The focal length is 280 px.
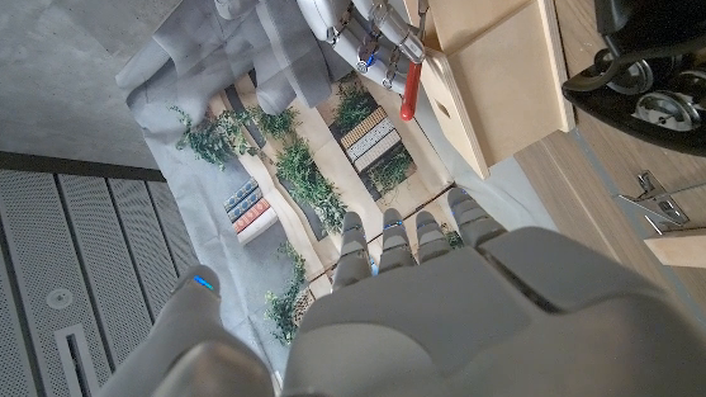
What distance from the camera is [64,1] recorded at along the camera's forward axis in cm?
80.9

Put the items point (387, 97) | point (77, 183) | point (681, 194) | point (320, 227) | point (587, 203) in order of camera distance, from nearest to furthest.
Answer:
point (681, 194), point (587, 203), point (387, 97), point (320, 227), point (77, 183)

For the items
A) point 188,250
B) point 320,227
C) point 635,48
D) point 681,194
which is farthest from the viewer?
point 188,250

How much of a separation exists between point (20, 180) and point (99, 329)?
63.5cm

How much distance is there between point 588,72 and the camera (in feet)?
0.705

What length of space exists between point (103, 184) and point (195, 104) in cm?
100.3

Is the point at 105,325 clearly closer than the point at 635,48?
No

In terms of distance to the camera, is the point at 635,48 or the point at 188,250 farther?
the point at 188,250

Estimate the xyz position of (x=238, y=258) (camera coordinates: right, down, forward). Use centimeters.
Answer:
(-32.8, 15.7, 80.4)

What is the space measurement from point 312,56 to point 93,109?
3.476 feet

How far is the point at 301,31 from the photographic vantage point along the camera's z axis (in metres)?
0.777

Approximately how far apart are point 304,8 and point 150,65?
983 millimetres

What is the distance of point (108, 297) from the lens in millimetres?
1174

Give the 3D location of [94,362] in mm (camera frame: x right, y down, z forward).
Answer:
(-964, 559, 1035)

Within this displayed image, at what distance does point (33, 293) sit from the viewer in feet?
3.225

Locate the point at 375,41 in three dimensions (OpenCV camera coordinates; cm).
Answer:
(2.4, -15.4, 29.9)

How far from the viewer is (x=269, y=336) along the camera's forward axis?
743 millimetres

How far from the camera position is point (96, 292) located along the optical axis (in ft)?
3.765

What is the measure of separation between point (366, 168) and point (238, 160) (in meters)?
0.369

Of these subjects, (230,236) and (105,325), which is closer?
(230,236)

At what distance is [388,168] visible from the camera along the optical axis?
0.678 m

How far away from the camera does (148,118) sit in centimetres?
90.8

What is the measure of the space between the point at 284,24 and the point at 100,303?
4.095 ft
